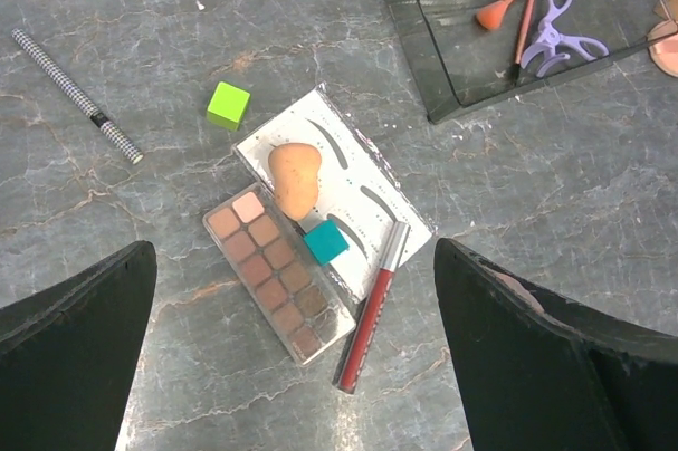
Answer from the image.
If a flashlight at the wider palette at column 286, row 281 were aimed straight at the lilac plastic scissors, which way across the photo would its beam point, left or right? right
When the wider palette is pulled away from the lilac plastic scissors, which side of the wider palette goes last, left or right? right
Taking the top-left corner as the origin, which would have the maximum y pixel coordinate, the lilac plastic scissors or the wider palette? the wider palette
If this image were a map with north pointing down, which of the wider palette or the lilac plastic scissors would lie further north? the wider palette
